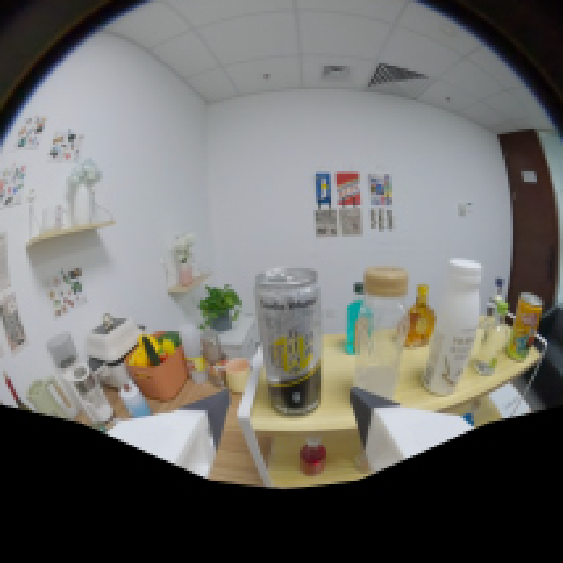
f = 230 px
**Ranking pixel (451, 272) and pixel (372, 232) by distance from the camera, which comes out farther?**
The farther one is pixel (372, 232).

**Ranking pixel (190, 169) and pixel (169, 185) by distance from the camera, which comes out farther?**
The farther one is pixel (190, 169).

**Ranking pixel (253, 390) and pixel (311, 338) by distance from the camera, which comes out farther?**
The farther one is pixel (253, 390).

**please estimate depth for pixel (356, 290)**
Depth: 29.0 cm.

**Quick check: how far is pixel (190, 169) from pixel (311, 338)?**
About 178.3 cm, straight-line.

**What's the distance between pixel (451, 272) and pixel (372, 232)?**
Roughly 185.9 cm.

